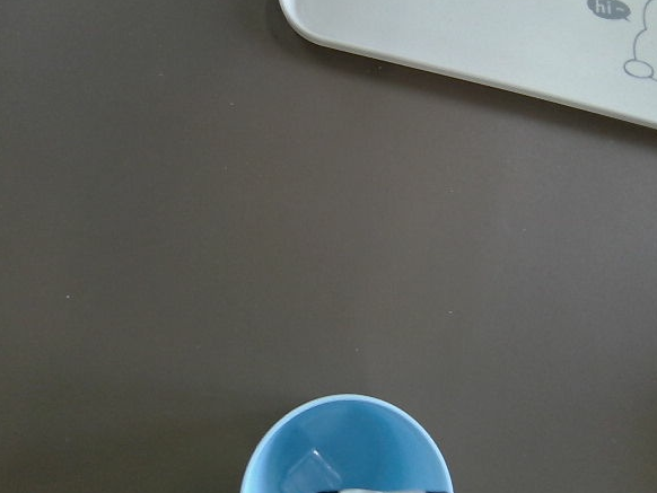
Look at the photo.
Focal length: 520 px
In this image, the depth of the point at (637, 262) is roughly 29.7 centimetres.
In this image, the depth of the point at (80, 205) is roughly 28.8 centimetres.
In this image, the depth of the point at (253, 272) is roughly 28.6 centimetres.
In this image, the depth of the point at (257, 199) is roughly 29.4 centimetres.
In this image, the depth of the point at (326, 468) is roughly 26.0 centimetres.
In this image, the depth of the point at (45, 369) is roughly 27.2 centimetres.
